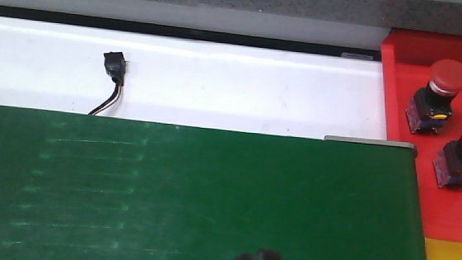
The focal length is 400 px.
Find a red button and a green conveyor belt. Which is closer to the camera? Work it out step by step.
Red button: at (450, 75), depth ≈ 37.2 cm
Green conveyor belt: at (119, 208), depth ≈ 30.2 cm
Compare the depths: 30.2 < 37.2
Answer: green conveyor belt
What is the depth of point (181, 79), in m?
0.457
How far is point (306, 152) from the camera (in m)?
0.333
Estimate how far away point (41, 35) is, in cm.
48.2
